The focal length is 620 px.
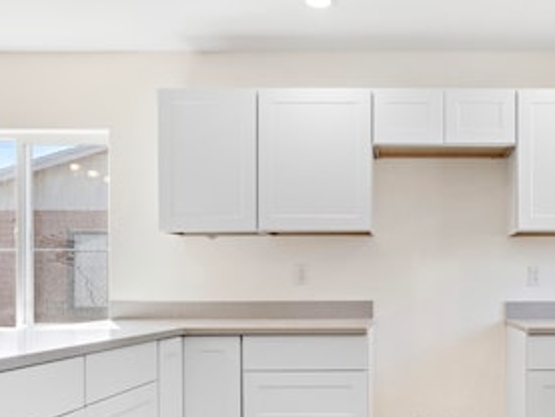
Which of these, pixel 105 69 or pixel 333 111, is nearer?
pixel 333 111

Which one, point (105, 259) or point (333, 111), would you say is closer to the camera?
point (333, 111)

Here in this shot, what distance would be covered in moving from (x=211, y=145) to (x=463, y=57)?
1485 mm

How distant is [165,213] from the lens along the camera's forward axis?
3393mm

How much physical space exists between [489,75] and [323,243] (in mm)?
1345

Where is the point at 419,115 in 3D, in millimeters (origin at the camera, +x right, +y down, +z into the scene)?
(737, -476, 3169)

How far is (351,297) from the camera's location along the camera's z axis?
11.4 feet

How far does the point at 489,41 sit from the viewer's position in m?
3.31

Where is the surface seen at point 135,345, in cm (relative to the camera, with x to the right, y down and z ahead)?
(-54, 55, 255)

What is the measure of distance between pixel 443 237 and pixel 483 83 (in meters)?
0.90

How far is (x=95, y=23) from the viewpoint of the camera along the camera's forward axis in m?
3.51

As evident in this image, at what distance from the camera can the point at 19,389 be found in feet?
5.85

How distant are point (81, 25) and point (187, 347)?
5.68 ft

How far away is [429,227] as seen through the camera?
3.45 meters

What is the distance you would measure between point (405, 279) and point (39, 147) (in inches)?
88.6

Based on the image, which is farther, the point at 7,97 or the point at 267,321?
the point at 7,97

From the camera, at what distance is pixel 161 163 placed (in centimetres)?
343

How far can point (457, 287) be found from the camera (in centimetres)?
337

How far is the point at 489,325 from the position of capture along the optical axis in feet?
10.8

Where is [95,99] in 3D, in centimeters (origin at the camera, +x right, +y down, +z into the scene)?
(-98, -59, 391)

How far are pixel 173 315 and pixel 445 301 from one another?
5.09ft
